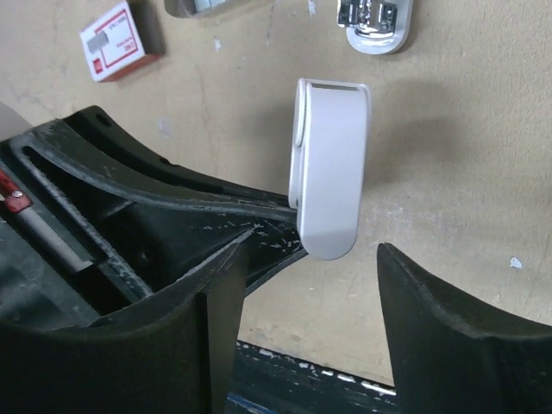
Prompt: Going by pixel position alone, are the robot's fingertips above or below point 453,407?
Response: above

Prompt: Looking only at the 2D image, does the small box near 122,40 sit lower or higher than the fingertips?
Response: higher

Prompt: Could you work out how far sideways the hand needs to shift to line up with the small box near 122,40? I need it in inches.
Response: 5.2 inches to the left

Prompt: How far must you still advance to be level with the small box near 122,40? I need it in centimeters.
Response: 17.0 centimeters

